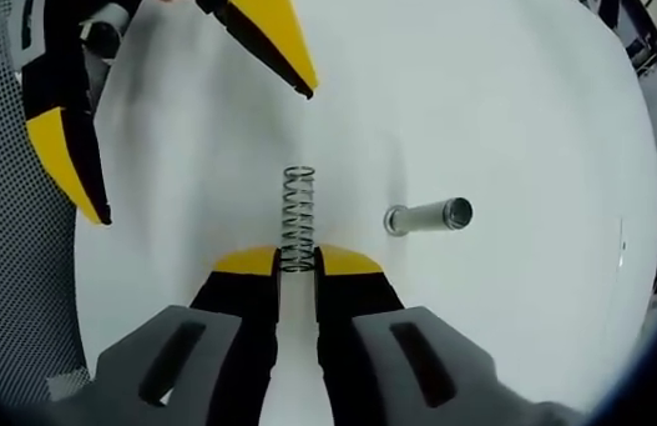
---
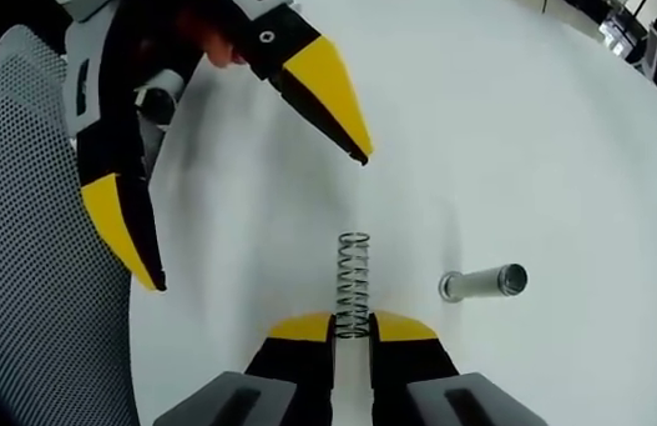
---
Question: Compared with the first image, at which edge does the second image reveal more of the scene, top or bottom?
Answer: top

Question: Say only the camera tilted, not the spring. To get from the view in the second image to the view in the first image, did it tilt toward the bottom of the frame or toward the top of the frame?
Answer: toward the bottom of the frame

